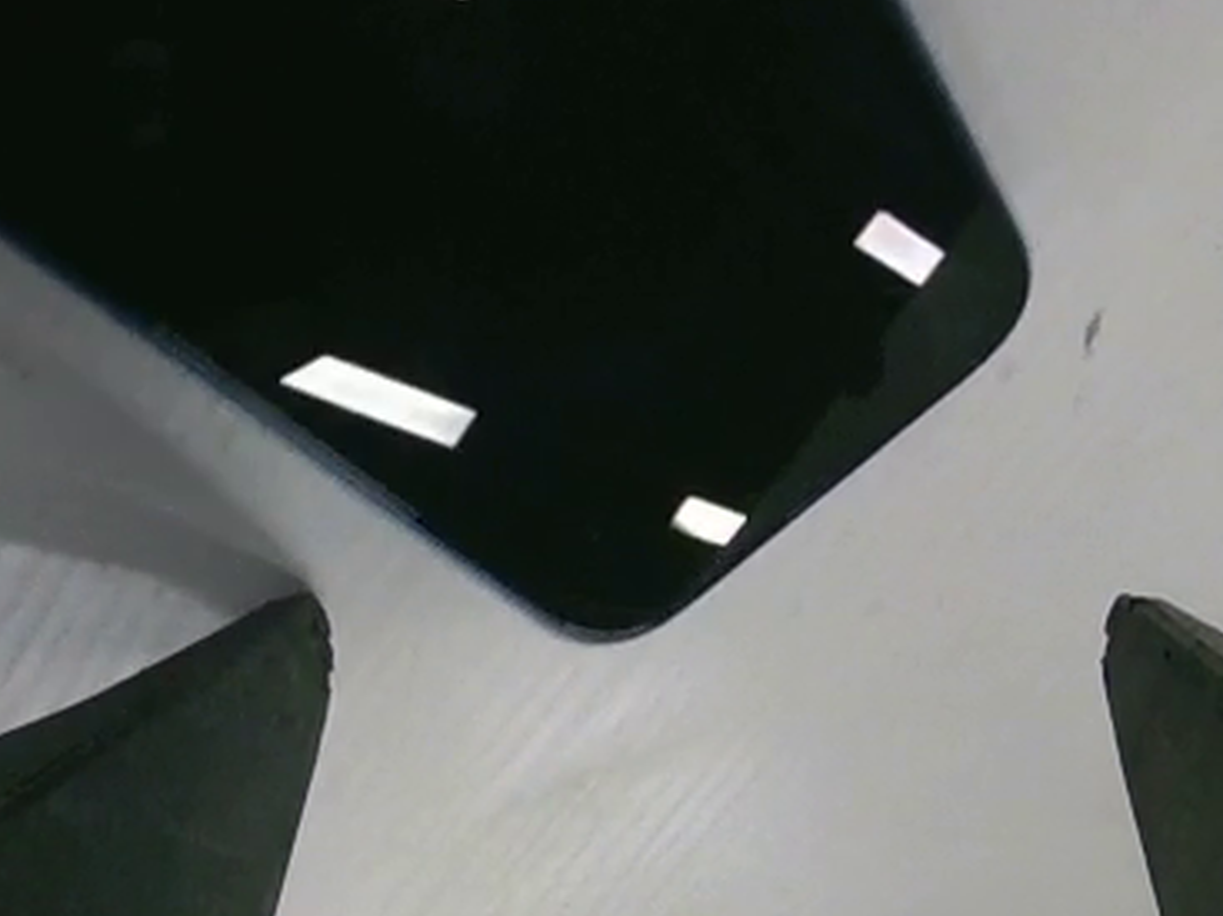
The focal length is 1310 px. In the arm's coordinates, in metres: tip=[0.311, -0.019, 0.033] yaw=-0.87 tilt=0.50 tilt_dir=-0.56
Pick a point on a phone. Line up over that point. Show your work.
Phone: pixel (321, 88)
Where the gripper would land: (651, 531)
Offset right in the image ≈ -0.027 m
Offset up in the image ≈ 0.064 m
Image right, in the arm's axes = (cos(yaw), sin(yaw)) = (cos(-0.87), sin(-0.87)) = (0.645, -0.764)
Image up, in the arm's axes = (-sin(yaw), cos(yaw)) = (0.764, 0.645)
Move = offset right · image right + offset up · image up = -0.027 · (0.645, -0.764) + 0.064 · (0.764, 0.645) = (0.031, 0.062) m
Target = tip + move = (0.311, -0.019) + (0.031, 0.062) = (0.342, 0.043) m
Length of the move = √(0.031² + 0.062²) = 0.069 m
Lined up before moving (within 0.02 m)? 0.069 ≥ 0.02, so no
